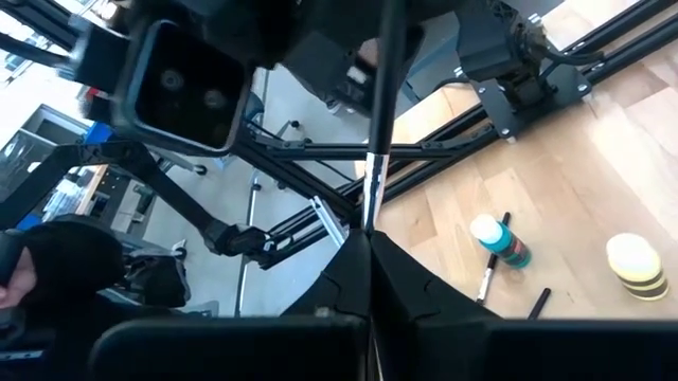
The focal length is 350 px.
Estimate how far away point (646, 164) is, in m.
0.382
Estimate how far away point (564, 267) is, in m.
0.392
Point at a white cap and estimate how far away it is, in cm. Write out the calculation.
Position in the image: (485, 228)
Edge pixels: (476, 219), (497, 240)
Apparent size = sqrt((497 - 476)^2 + (240 - 219)^2) = 30 px
Actual size ≈ 3.2 cm
Distance from the camera = focal length * actual size / apparent size = 350 * 3.2 / 30 = 37.3 cm
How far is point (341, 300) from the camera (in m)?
0.064
